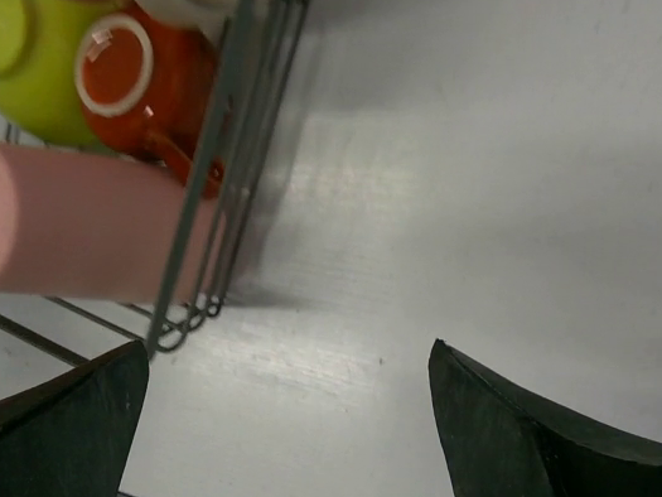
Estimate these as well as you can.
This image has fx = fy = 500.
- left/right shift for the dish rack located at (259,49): left by 2.4 cm
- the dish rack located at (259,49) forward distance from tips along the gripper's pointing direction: 23.0 cm
